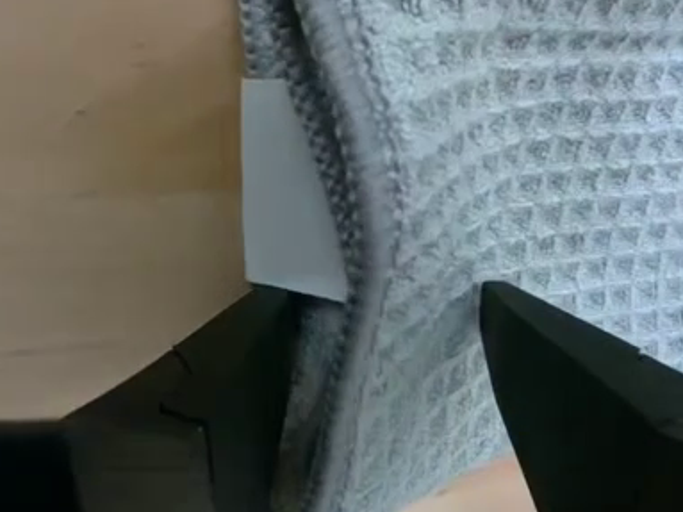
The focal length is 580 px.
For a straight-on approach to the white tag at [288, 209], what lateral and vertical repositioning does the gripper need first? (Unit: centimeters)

left by 1.8 and up by 2.2

